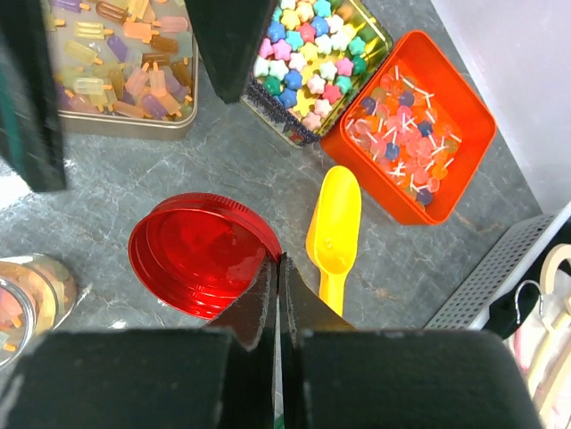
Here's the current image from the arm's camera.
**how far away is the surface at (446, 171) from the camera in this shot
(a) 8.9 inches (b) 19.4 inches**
b

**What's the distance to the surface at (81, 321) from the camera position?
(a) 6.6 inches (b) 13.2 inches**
b

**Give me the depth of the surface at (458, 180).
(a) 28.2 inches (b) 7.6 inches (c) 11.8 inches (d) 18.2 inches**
d

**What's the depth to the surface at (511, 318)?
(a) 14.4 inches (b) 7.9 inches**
a

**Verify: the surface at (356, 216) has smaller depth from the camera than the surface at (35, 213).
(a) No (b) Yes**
a

